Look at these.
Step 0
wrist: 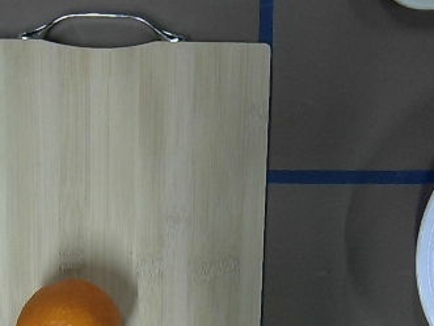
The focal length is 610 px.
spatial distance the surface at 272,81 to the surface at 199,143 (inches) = 2.7
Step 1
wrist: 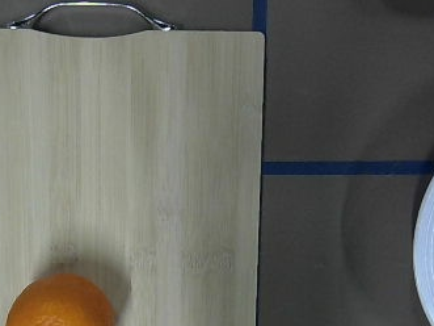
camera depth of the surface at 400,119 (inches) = 17.6
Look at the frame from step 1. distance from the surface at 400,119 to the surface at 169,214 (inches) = 7.0
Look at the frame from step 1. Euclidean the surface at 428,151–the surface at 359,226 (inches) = 2.8
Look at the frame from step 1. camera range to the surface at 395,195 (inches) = 17.8
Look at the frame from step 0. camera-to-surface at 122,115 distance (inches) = 17.0
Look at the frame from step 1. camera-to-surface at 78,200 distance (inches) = 16.9
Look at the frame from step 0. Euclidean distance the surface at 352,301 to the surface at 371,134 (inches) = 5.0
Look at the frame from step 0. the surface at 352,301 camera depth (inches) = 18.3
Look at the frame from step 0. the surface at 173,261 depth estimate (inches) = 17.5
